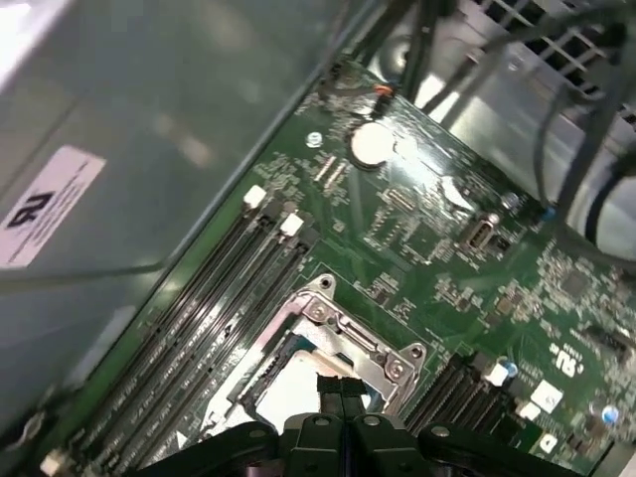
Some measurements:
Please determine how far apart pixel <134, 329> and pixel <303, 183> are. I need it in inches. 4.3 inches
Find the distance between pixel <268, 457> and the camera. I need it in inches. 4.1 inches
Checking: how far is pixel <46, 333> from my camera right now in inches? 5.1 inches
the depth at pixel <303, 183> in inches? 7.7 inches
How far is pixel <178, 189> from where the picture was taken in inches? 5.5 inches
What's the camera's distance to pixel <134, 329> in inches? 7.5 inches
